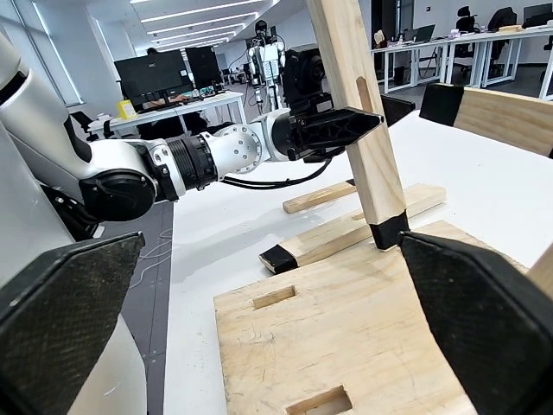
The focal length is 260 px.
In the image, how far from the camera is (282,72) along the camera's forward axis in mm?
257

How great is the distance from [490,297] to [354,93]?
0.650 feet

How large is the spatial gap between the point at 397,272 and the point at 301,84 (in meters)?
0.192

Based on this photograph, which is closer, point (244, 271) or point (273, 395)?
point (273, 395)

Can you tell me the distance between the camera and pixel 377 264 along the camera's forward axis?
0.228 meters

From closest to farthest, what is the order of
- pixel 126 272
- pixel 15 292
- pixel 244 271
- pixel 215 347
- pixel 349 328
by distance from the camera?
pixel 15 292 < pixel 126 272 < pixel 349 328 < pixel 215 347 < pixel 244 271

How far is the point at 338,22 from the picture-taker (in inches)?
7.84

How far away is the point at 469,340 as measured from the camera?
6.1 centimetres

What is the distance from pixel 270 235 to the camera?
0.353 meters

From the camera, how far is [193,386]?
19.7 centimetres

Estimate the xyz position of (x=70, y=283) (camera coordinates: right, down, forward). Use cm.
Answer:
(-4.9, 1.4, 6.3)

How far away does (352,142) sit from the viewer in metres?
0.221

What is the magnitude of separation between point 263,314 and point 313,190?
0.280 metres

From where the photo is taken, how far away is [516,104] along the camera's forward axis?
14.0cm

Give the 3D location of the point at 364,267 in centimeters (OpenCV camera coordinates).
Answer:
(7.9, 3.7, 22.8)

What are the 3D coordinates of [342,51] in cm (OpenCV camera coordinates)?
(5.4, -13.4, 20.4)

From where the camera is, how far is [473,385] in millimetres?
60

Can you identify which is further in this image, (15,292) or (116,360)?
(116,360)

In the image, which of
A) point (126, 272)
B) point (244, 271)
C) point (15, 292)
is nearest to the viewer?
point (15, 292)

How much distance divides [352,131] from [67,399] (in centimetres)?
22.5

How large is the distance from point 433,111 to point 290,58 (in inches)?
5.34

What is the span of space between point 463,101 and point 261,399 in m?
0.221

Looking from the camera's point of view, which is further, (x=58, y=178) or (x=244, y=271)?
(x=244, y=271)
